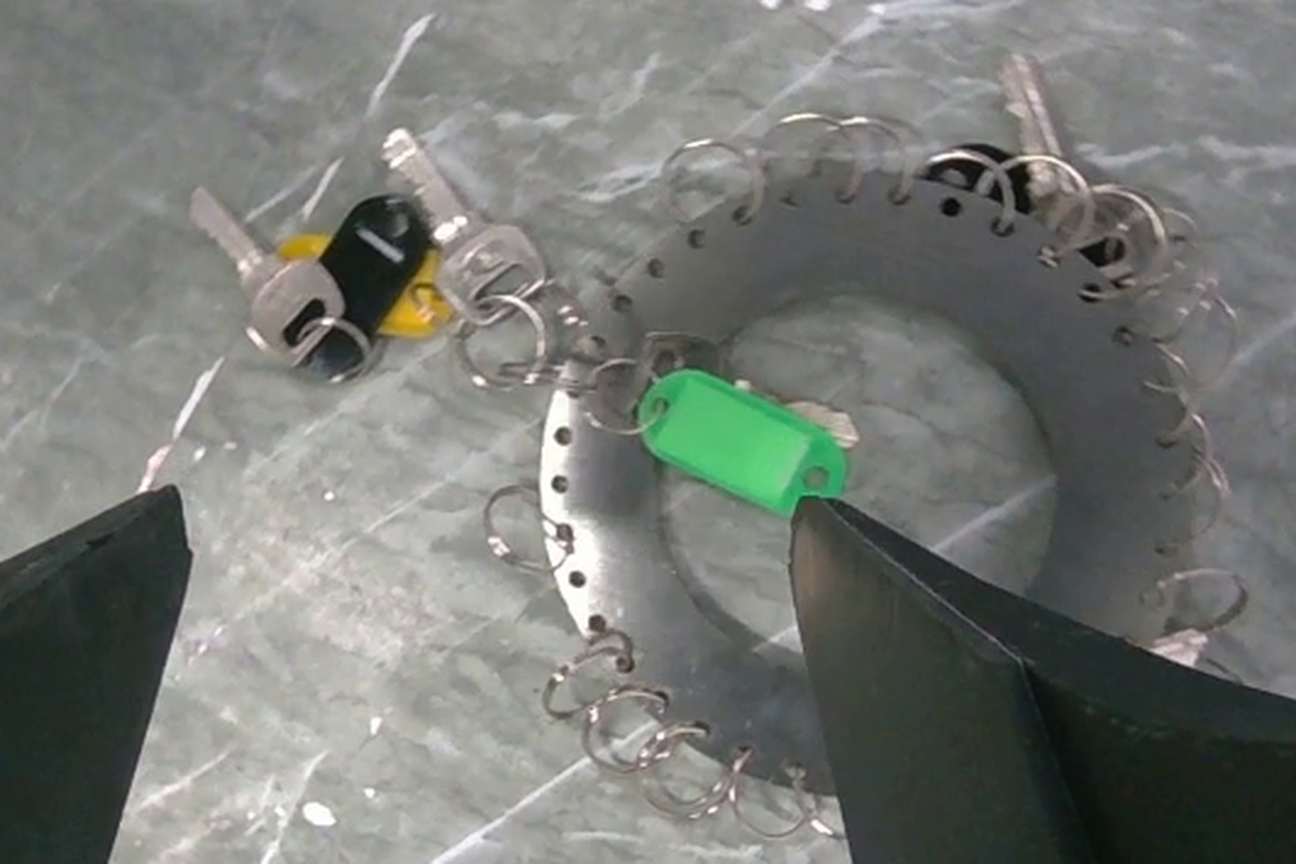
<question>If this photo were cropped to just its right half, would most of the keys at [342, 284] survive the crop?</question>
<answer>No</answer>
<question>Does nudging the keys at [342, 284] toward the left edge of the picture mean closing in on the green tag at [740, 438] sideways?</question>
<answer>No</answer>
